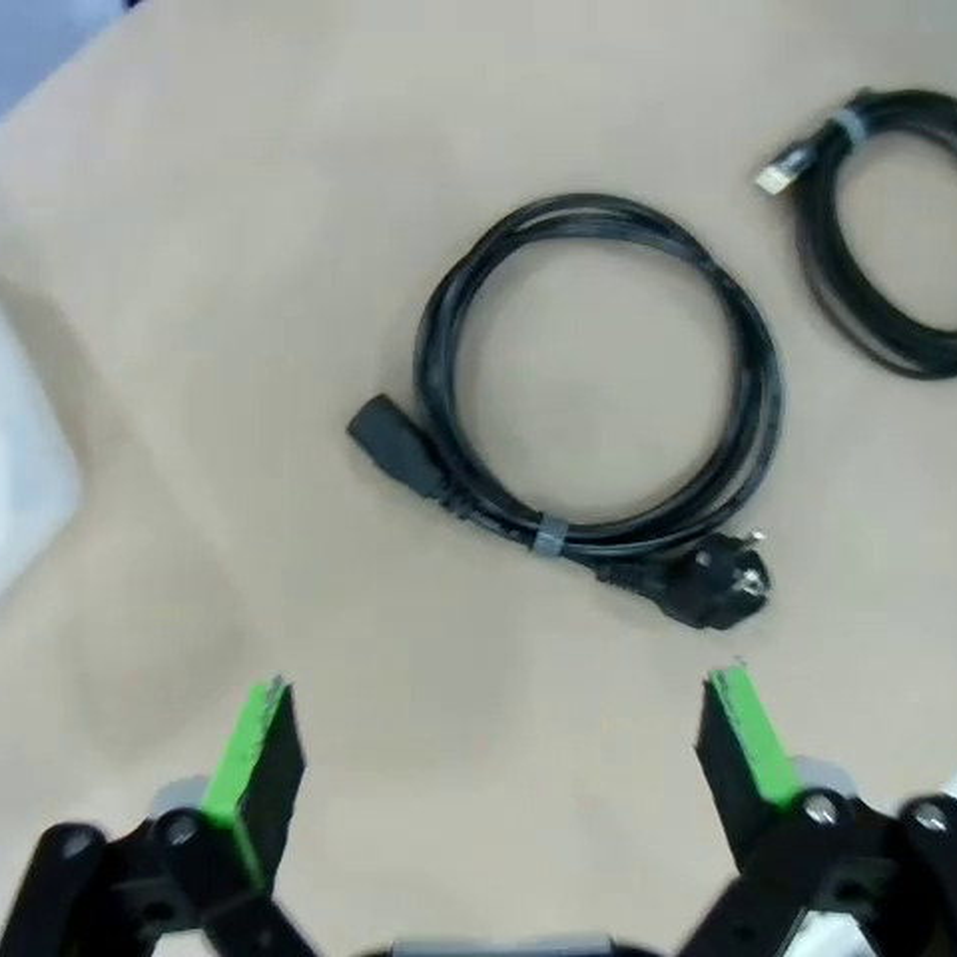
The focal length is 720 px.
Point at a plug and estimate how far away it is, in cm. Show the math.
Position in the image: (710, 587)
Endpoints: (680, 555), (699, 627)
Span in the image = sqrt((699 - 680)^2 + (627 - 555)^2) = 74 px
Real span ≈ 2.9 cm
Distance = focal length * real span / span in the image = 720 * 2.9 / 74 = 28.2 cm
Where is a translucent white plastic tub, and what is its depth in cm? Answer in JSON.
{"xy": [6, 473], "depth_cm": 20.9}
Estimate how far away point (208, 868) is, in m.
0.081
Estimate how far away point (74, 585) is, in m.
0.299
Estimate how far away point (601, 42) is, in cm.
30.3
